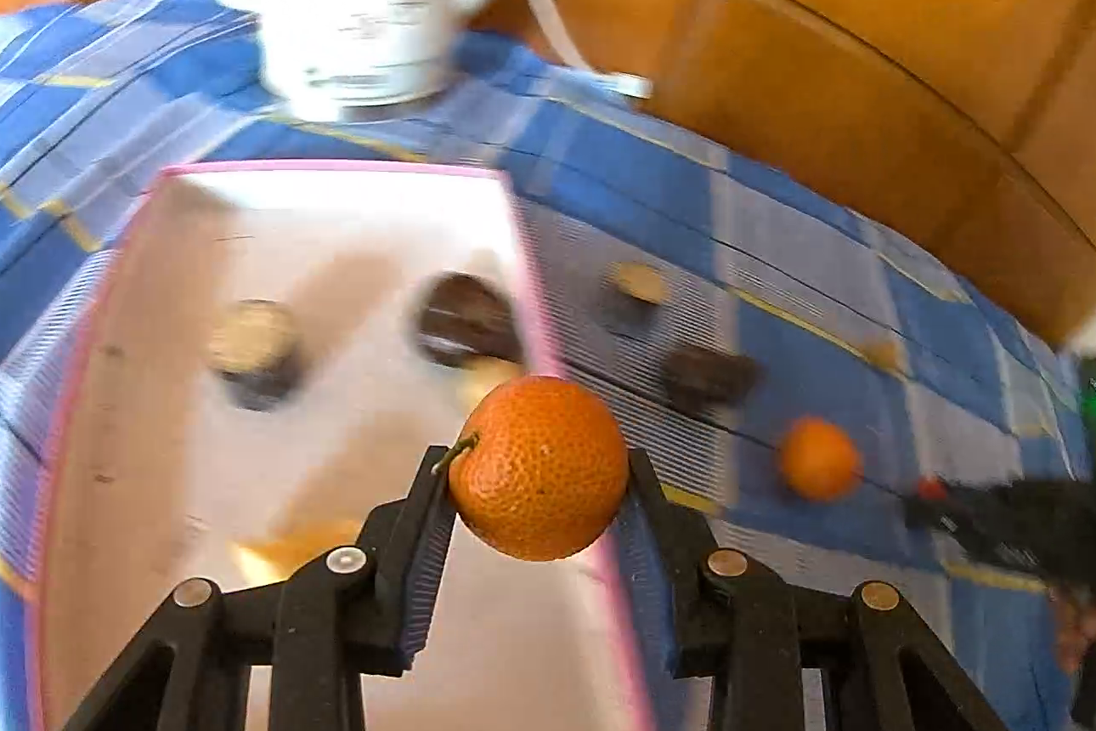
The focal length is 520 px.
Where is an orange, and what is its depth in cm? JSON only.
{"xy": [539, 484], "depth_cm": 9.2}
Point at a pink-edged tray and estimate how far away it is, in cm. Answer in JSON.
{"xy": [516, 722], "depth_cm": 13.7}
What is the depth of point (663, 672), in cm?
16.0
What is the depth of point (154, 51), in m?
0.356
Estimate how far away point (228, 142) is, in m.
0.288
